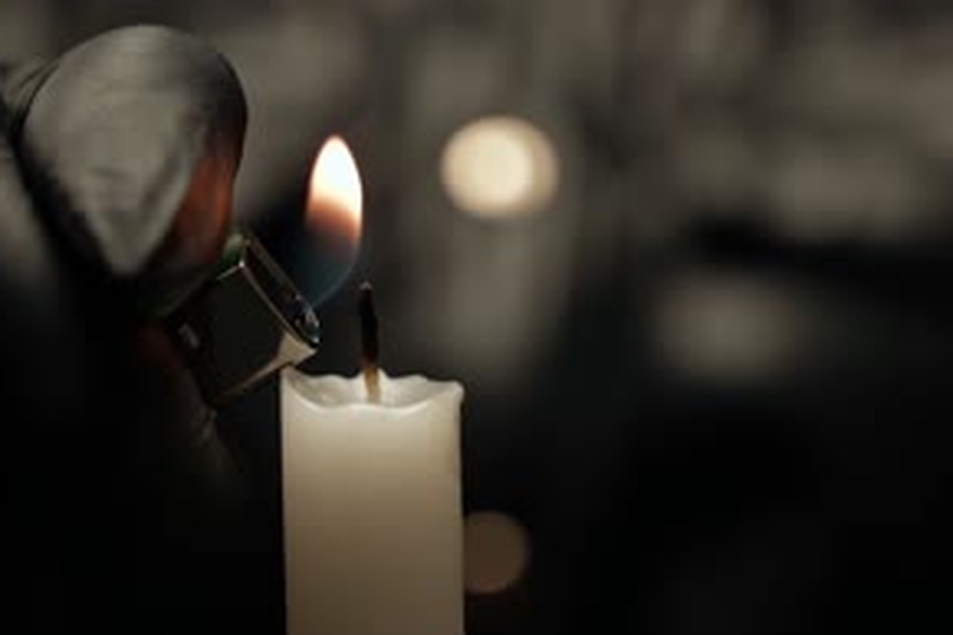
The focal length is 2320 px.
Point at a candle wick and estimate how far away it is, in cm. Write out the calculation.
Position in the image: (369, 343)
Edges: (366, 281), (372, 403)
Span in the image = √((372 − 366)² + (403 − 281)²) = 122 px
Real span ≈ 1.4 cm
Distance = focal length × real span / span in the image = 2320 × 1.4 / 122 = 26.6 cm
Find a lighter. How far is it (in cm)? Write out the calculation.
Position in the image: (241, 324)
Edges: (208, 403), (267, 251)
Span in the image = √((267 − 208)² + (403 − 251)²) = 163 px
Real span ≈ 2.0 cm
Distance = focal length × real span / span in the image = 2320 × 2.0 / 163 = 28.5 cm
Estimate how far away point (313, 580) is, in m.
0.262
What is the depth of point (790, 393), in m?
0.372
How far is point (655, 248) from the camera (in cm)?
37.5
